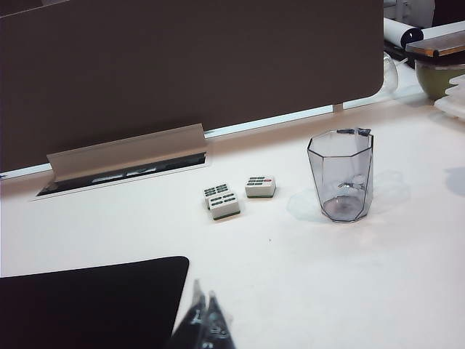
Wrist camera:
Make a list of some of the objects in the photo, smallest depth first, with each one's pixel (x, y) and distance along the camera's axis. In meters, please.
- black mat: [133, 305]; 0.385 m
- clear glass cup: [341, 161]; 0.386 m
- green bowl: [434, 78]; 0.669 m
- black monitor: [75, 73]; 0.707 m
- clear glass cup: [390, 83]; 0.774 m
- white paper roll: [400, 34]; 1.010 m

